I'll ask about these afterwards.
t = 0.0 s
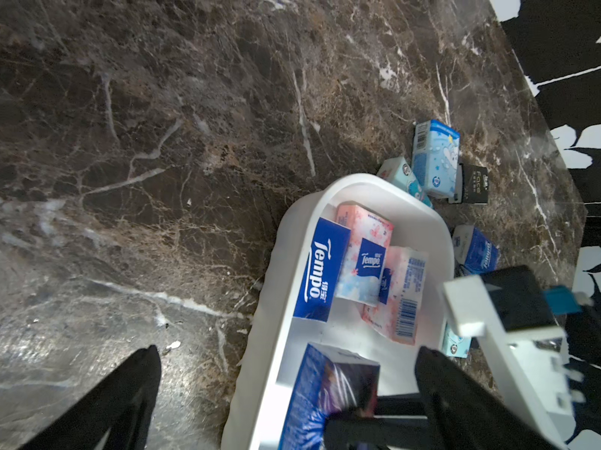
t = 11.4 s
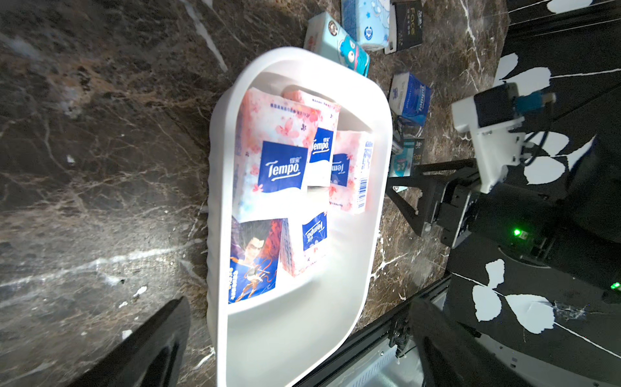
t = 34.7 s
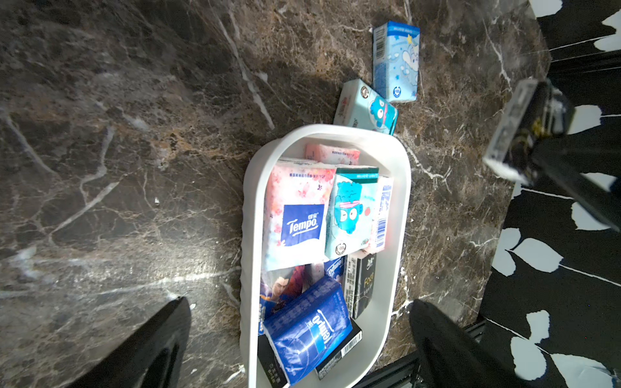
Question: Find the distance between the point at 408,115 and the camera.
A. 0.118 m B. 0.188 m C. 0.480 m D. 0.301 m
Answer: D

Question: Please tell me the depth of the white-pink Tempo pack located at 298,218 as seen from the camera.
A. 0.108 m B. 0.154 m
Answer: B

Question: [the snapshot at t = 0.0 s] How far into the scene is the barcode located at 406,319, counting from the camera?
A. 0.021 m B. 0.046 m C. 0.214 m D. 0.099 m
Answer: C

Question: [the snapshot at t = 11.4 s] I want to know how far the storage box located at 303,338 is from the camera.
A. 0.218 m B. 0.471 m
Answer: A

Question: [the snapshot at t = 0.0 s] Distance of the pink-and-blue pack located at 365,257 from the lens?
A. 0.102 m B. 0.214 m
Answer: B

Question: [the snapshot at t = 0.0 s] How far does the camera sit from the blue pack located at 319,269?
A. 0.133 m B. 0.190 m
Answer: B

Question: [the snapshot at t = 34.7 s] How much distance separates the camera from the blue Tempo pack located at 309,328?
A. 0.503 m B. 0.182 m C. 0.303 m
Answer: B

